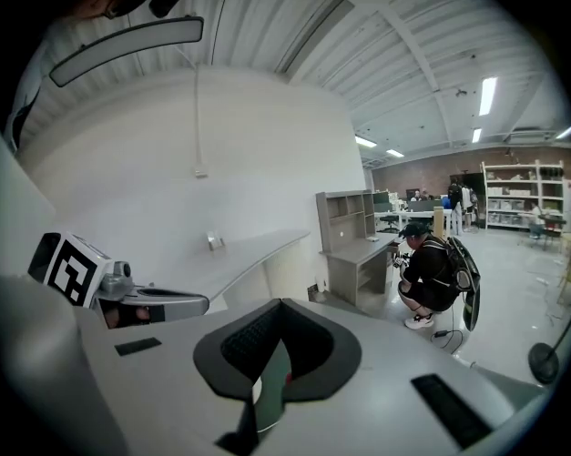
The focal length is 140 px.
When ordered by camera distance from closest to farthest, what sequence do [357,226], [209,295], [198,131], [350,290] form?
[209,295] → [198,131] → [350,290] → [357,226]

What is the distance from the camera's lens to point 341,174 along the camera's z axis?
57.06 inches

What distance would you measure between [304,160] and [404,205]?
9.904 feet

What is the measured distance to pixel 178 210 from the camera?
788mm

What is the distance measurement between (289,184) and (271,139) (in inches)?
16.60

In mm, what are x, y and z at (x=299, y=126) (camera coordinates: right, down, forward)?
(135, -1012, 1182)

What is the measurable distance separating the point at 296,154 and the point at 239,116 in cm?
59.5

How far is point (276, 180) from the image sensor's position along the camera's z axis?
1104 millimetres

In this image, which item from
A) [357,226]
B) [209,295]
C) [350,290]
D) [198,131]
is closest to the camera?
[209,295]

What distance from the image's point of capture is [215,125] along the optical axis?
85.2 centimetres

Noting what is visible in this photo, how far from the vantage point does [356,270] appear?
41.01 inches

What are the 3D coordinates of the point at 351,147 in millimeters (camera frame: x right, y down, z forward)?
(846, -1040, 1540)

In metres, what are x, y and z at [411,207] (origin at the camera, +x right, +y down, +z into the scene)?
(2.754, -0.470, 2.385)

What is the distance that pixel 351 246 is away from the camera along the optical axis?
1.322 metres

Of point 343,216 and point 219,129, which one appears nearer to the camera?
point 219,129

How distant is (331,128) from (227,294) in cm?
203.2

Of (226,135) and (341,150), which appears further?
(341,150)

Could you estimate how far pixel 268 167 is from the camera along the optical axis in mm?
1067

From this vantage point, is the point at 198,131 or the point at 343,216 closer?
the point at 198,131

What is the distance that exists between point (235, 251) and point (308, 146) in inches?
46.35

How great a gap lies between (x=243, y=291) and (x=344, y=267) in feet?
2.951

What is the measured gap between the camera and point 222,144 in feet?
2.936

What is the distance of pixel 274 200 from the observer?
1.105 metres
